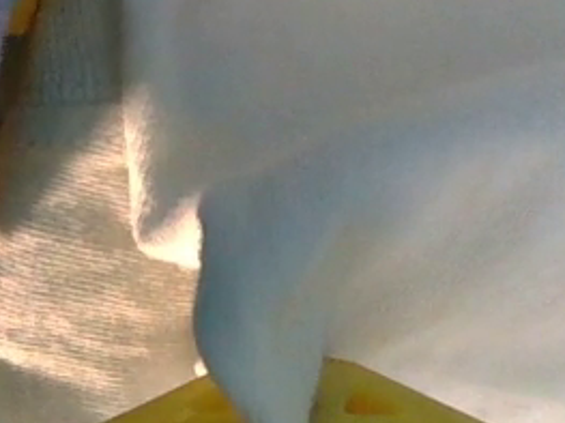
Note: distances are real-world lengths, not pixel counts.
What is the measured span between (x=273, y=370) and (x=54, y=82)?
0.041 metres

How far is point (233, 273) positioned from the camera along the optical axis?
8.6 centimetres

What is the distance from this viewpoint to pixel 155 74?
94 millimetres

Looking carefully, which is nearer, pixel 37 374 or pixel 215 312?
pixel 215 312

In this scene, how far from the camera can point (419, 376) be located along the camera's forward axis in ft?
0.370

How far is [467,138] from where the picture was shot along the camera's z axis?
0.106m

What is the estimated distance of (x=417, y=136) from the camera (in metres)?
0.104

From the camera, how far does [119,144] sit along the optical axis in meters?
0.098

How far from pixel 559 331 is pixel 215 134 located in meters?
0.057

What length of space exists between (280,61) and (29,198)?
3.4 centimetres

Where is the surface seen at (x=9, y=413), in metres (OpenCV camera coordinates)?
(-0.033, 0.024, 0.104)

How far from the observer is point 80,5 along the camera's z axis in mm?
93

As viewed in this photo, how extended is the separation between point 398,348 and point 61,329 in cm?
4.2

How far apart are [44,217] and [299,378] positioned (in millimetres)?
36

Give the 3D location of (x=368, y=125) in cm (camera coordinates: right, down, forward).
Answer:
(1.1, -1.1, 10.4)

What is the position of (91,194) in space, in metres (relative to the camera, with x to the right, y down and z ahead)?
(-0.022, -0.002, 0.099)

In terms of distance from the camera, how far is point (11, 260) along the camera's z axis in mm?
100

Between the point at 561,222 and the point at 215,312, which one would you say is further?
the point at 561,222

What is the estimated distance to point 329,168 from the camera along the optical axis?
0.098 m

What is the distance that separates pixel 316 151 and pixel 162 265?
2.3cm

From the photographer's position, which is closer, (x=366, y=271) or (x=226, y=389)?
(x=226, y=389)
